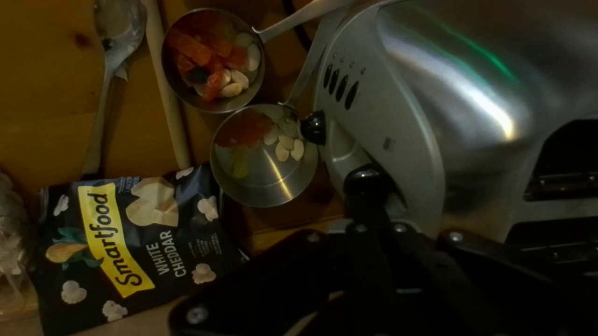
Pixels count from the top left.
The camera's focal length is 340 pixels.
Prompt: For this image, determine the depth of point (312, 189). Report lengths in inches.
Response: 13.2 inches.

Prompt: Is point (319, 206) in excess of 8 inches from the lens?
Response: Yes.

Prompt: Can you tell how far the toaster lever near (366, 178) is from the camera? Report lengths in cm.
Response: 16.8 centimetres.

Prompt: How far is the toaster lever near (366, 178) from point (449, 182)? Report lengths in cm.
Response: 3.8 centimetres.

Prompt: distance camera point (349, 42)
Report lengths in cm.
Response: 21.2 centimetres.

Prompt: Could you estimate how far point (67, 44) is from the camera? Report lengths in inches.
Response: 9.6 inches.

